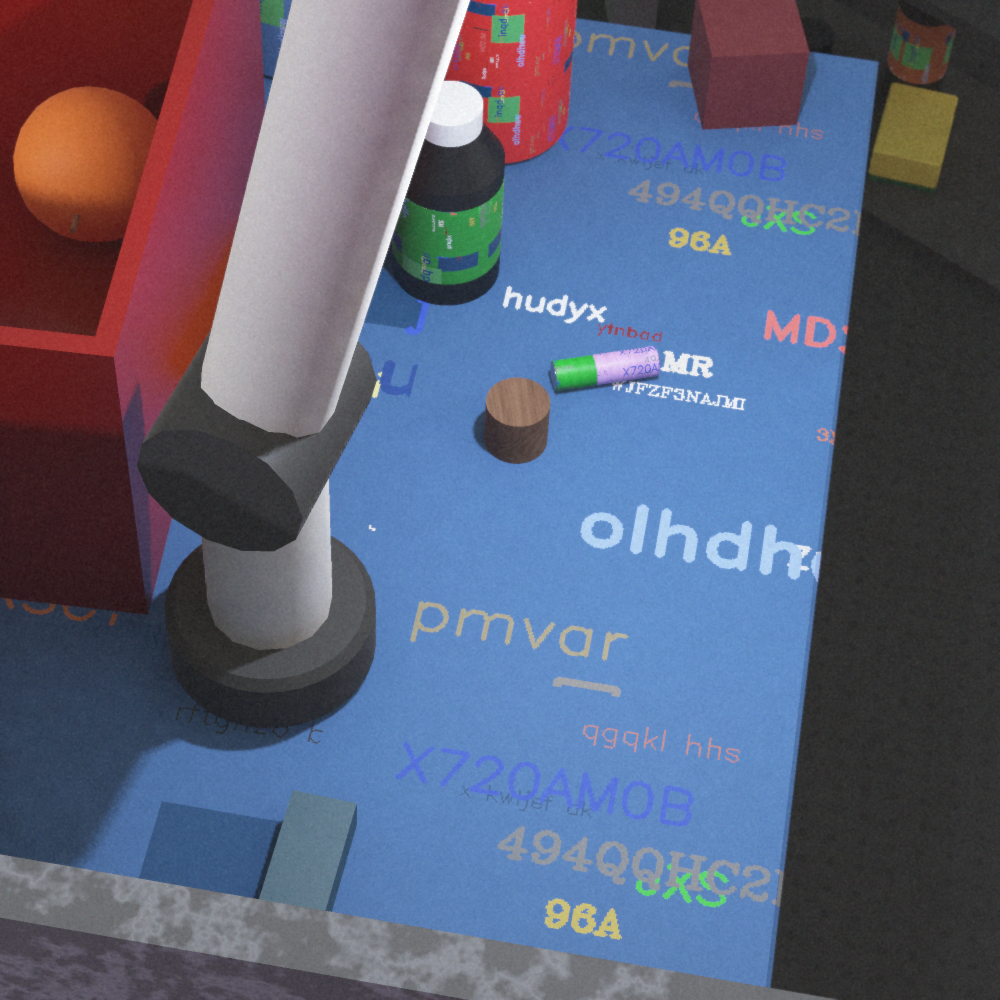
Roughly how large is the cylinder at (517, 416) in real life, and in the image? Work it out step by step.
Physical size ≈ 3.9 cm
Edge pixels: (515, 463), (519, 377)
Apparent size = √((519 - 515)² + (463 - 377)²) = 86 px
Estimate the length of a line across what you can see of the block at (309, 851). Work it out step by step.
Physical size ≈ 2.9 cm
Edge pixels: (277, 842), (345, 862)
Apparent size = √((345 - 277)² + (862 - 842)²) = 71 px
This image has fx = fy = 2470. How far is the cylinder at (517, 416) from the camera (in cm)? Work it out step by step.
Depth = focal length · physical size / apparent size = 2470 · 3.9 / 86 = 112.0 cm
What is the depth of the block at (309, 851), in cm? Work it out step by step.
Depth = focal length · physical size / apparent size = 2470 · 2.9 / 71 = 100.9 cm
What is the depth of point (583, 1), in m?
2.605
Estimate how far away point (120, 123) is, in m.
1.159
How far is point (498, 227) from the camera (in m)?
1.176
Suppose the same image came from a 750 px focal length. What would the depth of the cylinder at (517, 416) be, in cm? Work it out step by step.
Depth = focal length · physical size / apparent size = 750 · 3.9 / 86 = 34.0 cm
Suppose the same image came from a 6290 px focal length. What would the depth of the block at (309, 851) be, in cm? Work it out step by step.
Depth = focal length · physical size / apparent size = 6290 · 2.9 / 71 = 256.9 cm
